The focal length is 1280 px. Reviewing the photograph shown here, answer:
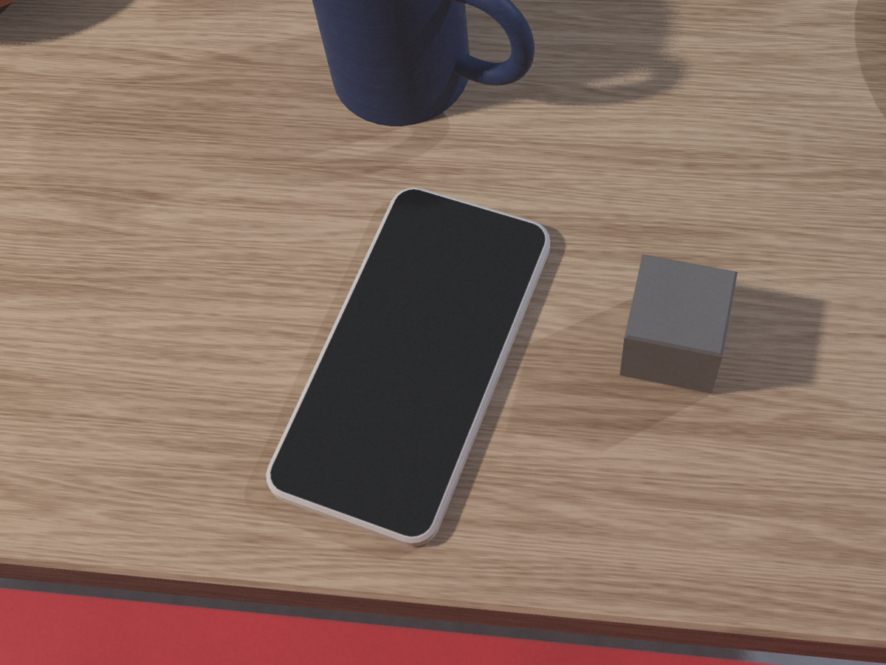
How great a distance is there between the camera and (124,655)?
24.6 cm

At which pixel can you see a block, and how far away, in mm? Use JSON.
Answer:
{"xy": [678, 324], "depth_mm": 489}

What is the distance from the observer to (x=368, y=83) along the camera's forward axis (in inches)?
21.95

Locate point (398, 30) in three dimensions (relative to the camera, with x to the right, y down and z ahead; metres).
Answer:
(-0.018, -0.124, 0.523)

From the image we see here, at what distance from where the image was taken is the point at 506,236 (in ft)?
1.79

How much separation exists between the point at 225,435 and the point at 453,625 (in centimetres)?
79.4

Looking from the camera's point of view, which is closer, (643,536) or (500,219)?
(643,536)

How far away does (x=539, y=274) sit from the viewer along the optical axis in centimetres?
54.0

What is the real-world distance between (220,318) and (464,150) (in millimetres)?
133

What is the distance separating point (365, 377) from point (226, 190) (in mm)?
119

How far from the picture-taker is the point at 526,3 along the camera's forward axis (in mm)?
608

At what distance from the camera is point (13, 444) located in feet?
1.74

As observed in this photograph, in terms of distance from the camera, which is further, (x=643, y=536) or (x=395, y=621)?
(x=395, y=621)

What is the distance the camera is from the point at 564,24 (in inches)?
23.66

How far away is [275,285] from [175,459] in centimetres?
8.7

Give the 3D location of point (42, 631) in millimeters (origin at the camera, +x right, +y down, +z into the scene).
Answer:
(-78, 58, 250)

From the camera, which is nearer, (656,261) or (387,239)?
(656,261)

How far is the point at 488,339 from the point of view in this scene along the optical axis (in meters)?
0.52
